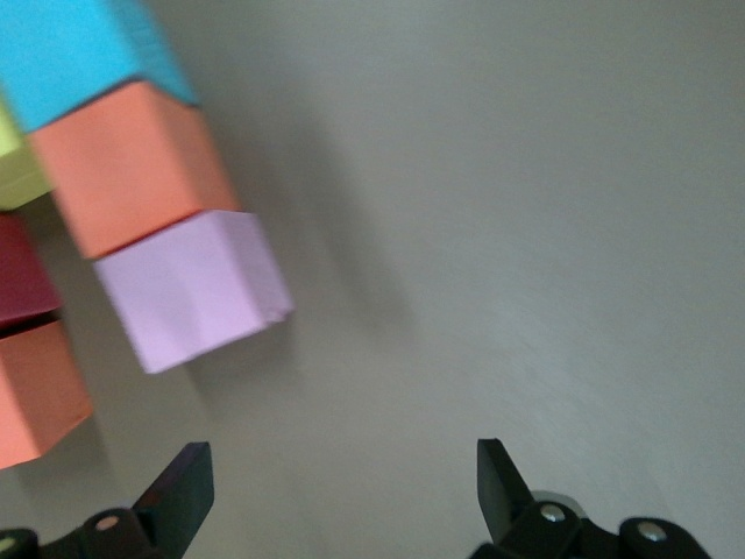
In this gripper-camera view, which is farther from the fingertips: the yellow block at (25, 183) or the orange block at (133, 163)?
The yellow block.
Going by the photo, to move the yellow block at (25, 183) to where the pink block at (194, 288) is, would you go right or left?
Right.
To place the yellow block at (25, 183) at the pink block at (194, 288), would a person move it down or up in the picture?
Down.
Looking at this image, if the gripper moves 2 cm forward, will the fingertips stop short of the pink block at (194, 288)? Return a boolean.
True
